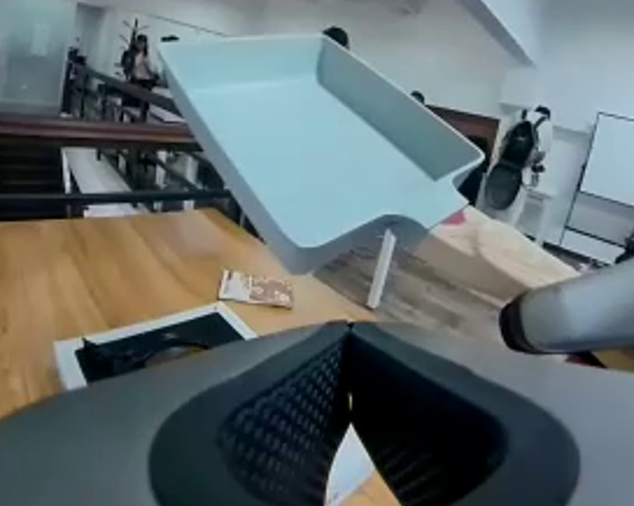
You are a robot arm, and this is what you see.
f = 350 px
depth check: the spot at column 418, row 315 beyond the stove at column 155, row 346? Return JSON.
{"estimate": true}
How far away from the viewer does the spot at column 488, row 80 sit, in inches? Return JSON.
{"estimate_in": 144.9}
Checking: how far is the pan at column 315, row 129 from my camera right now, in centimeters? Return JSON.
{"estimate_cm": 26.1}
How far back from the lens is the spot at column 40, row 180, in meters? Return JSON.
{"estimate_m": 3.805}
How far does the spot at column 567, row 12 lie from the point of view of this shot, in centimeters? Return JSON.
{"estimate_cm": 272.6}
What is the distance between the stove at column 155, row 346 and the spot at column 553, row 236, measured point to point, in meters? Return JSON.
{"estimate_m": 4.176}
